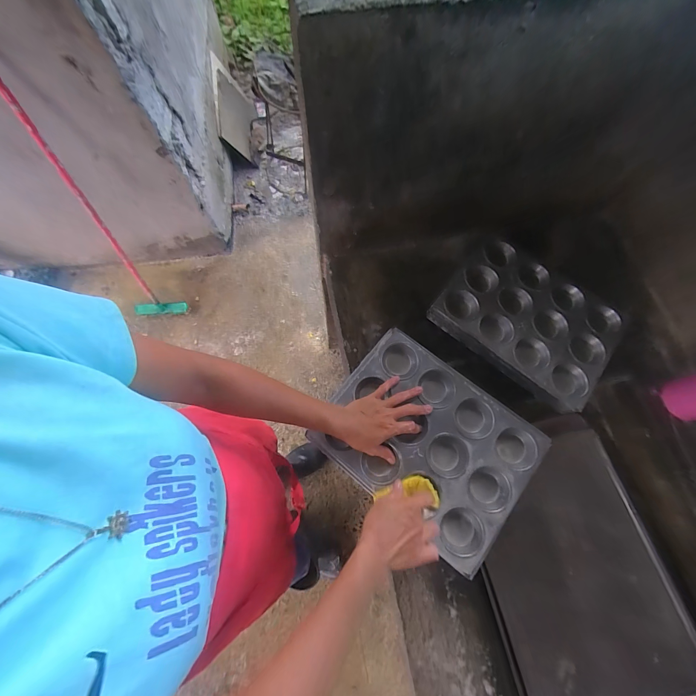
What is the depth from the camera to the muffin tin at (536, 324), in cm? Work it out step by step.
Edge pixels: (455, 271), (601, 374)
Physical size across the line of sight ≈ 35.8 cm
Size in pixels = sqrt((601 - 455)^2 + (374 - 271)^2) = 179 px
Focal length ≈ 300 px
Depth = focal length * physical size / size in pixels = 300 * 35.8 / 179 = 60.0 cm
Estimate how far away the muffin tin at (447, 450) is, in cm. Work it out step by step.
Edge pixels: (340, 387), (512, 510)
Physical size across the line of sight ≈ 35.7 cm
Size in pixels = sqrt((512 - 340)^2 + (510 - 387)^2) = 211 px
Depth = focal length * physical size / size in pixels = 300 * 35.7 / 211 = 50.8 cm
